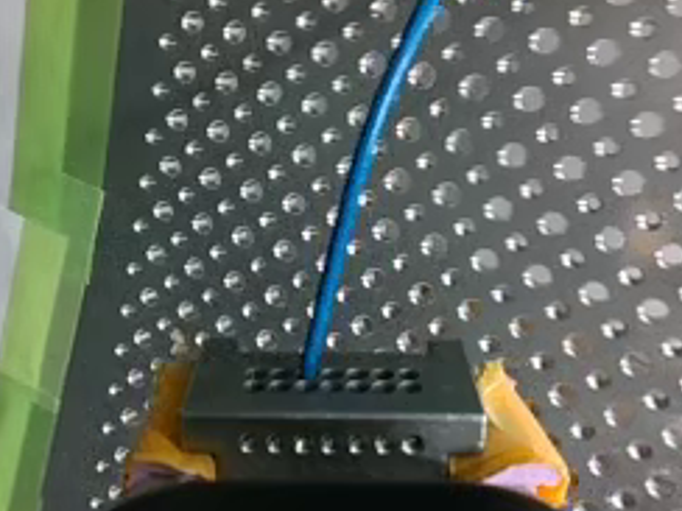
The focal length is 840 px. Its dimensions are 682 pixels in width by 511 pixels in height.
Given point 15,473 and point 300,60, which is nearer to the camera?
point 300,60

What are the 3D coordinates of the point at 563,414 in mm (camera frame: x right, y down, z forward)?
(82, 59, 311)

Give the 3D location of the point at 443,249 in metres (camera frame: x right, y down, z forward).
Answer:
(0.039, -0.002, 0.318)

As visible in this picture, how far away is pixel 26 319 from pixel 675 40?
0.997 ft

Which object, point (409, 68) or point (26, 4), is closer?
point (409, 68)

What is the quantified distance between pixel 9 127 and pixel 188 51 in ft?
0.334

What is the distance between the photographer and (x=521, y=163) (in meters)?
0.303

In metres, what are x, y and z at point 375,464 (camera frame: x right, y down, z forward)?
(0.005, 0.030, 0.121)

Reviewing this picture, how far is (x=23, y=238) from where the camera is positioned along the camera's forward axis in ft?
1.292

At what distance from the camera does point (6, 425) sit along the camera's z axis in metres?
0.417

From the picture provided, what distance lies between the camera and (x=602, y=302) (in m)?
0.300

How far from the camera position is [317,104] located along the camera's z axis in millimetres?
331

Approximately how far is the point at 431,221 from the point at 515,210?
31 mm

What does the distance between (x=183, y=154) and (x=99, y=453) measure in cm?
15.1

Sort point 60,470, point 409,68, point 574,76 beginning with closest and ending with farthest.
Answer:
point 574,76
point 409,68
point 60,470

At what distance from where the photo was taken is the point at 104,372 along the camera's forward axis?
388 millimetres

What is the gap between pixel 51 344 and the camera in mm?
397

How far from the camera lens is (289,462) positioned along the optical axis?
12.2cm

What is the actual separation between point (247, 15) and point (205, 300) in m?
0.119

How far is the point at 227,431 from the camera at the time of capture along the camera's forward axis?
12.1 cm

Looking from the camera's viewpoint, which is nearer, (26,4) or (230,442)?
(230,442)

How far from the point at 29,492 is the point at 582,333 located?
0.930 feet

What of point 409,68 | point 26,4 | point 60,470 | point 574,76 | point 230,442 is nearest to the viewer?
point 230,442
